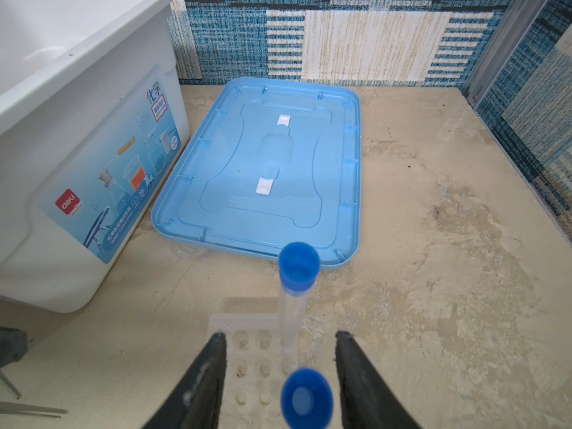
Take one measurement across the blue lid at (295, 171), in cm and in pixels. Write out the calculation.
Actual span ≈ 25.3 cm
Opposite edges: (182, 154), (360, 182)
Apparent span = √((360 - 182)² + (182 - 154)²) = 180 px
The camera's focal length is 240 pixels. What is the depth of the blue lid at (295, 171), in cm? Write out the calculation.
Distance from the camera = focal length × actual span / apparent span = 240 × 25.3 / 180 = 33.7 cm
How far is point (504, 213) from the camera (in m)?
0.307
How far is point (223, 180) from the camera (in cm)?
32.9
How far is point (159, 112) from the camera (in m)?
0.290
